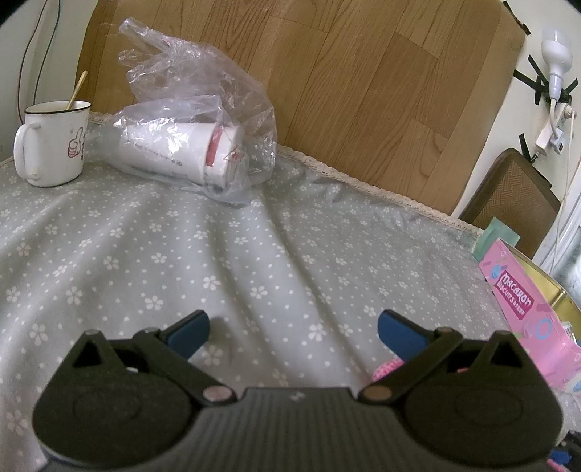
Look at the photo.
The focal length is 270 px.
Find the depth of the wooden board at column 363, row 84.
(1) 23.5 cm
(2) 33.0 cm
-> 2
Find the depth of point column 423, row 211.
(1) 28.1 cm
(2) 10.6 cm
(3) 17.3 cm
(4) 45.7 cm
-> 4
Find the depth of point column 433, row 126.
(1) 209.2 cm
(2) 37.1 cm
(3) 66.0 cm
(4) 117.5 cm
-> 2
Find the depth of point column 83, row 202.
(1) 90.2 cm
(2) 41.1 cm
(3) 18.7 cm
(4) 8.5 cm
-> 3
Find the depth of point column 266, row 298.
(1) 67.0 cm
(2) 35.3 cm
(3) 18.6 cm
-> 3
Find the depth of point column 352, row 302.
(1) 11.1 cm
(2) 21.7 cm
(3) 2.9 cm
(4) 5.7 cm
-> 2
